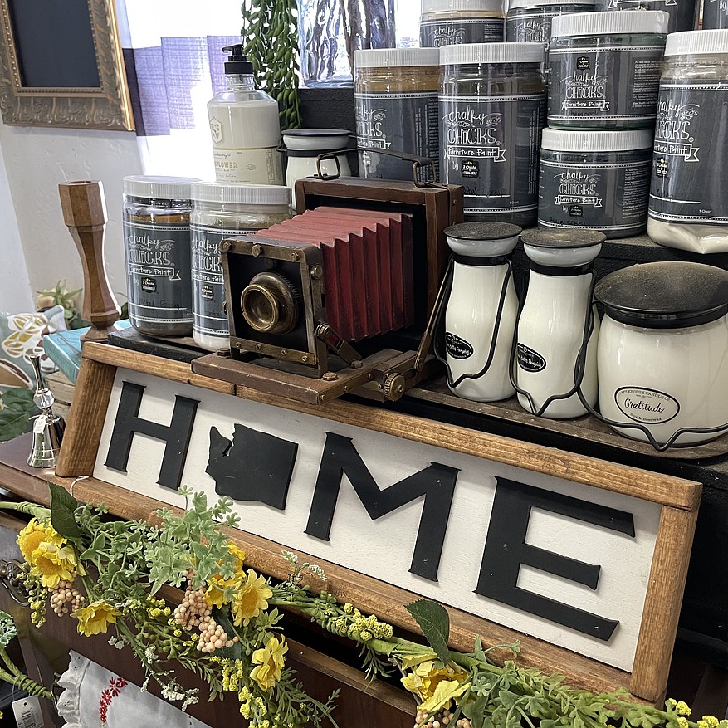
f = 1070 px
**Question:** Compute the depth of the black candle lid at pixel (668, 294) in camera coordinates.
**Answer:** about 74.9 cm

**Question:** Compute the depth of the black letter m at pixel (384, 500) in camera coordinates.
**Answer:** about 86.7 cm

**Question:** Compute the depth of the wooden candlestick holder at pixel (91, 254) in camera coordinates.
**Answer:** about 107.8 cm

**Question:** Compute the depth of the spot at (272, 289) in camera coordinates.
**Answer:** about 81.4 cm

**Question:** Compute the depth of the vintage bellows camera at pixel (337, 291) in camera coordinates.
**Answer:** about 84.9 cm

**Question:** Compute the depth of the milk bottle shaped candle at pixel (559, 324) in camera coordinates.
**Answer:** about 81.0 cm

